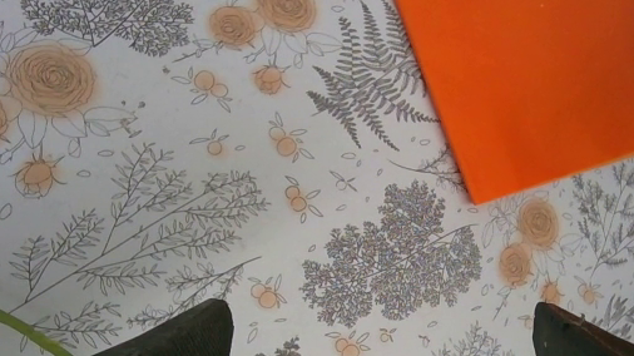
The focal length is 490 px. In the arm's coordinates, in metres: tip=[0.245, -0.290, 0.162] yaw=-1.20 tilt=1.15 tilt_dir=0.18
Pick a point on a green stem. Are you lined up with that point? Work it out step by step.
Green stem: at (25, 329)
Going straight down, the gripper lands at: (278, 338)
Error right in the image ≈ -0.124 m
Error up in the image ≈ 0.000 m
Image right, in the arm's axes = (cos(yaw), sin(yaw)) = (cos(-1.20), sin(-1.20)) = (0.362, -0.932)
Image up, in the arm's axes = (-sin(yaw), cos(yaw)) = (0.932, 0.362)
Move = error right × image right + error up × image up = -0.124 × (0.362, -0.932) + 0.000 × (0.932, 0.362) = (-0.045, 0.116) m
Target = tip + move = (0.245, -0.290) + (-0.045, 0.116) = (0.200, -0.174) m
Length of the move = √((-0.045)² + 0.116²) = 0.124 m
Lined up (within 0.02 m)? 0.124 ≥ 0.02, so no
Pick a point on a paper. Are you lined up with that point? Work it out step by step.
Paper: at (531, 48)
Going straight down, the gripper lands at: (278, 338)
Error right in the image ≈ 0.191 m
Error up in the image ≈ 0.239 m
Image right, in the arm's axes = (cos(yaw), sin(yaw)) = (cos(-1.20), sin(-1.20)) = (0.362, -0.932)
Image up, in the arm's axes = (-sin(yaw), cos(yaw)) = (0.932, 0.362)
Move = error right × image right + error up × image up = 0.191 × (0.362, -0.932) + 0.239 × (0.932, 0.362) = (0.292, -0.091) m
Target = tip + move = (0.245, -0.290) + (0.292, -0.091) = (0.537, -0.381) m
Length of the move = √(0.292² + (-0.091)²) = 0.306 m
Lined up (within 0.02 m)? 0.306 ≥ 0.02, so no
